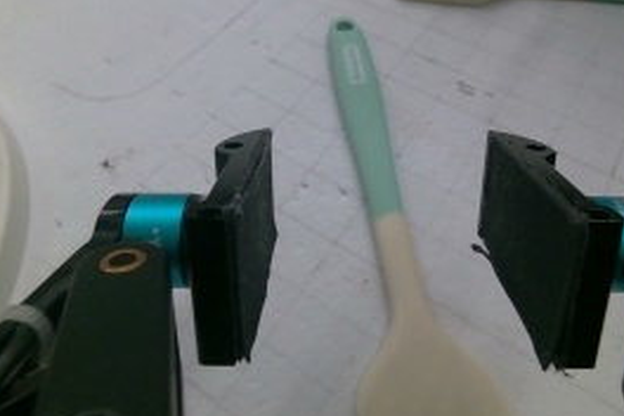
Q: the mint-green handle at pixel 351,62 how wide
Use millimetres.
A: 16 mm wide.
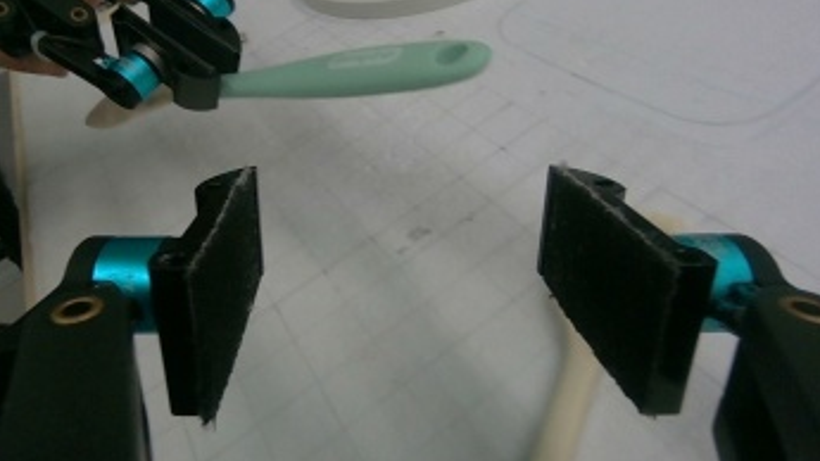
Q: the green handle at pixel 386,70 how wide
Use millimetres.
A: 11 mm wide.
